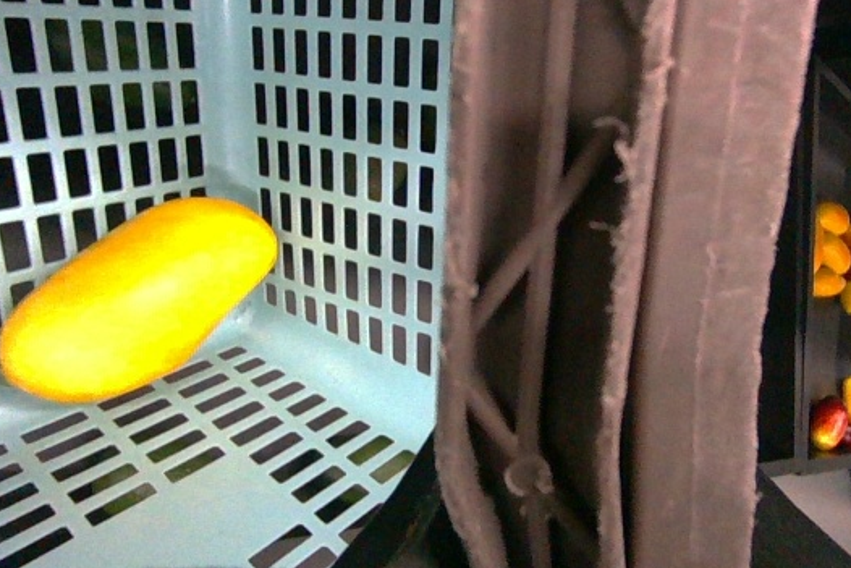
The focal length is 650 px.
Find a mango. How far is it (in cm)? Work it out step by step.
Location: (136, 298)
Edge pixels: (94, 244), (183, 363)
Apparent span = √((183 − 94)² + (363 − 244)²) = 149 px
True span ≈ 6.3 cm
Depth = focal length × true span ÷ apparent span = 650 × 6.3 ÷ 149 = 27.5 cm
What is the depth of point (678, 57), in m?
0.07
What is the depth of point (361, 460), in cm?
27.5
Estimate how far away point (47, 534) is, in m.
0.23
